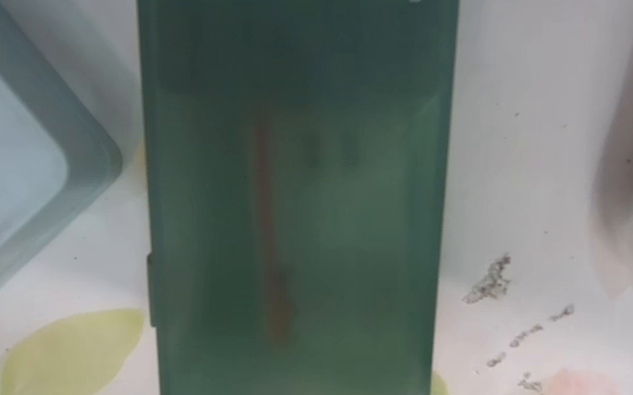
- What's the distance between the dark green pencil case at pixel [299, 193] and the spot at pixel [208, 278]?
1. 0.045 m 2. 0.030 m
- 2
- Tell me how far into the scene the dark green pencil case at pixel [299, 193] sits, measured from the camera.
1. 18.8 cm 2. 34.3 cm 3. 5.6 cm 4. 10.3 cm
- 4
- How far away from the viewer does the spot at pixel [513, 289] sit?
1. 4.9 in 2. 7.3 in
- 1
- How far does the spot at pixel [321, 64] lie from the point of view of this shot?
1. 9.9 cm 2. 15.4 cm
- 1
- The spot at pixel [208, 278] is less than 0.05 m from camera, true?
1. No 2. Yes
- 1
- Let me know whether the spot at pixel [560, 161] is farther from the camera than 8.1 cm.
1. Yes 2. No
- 1
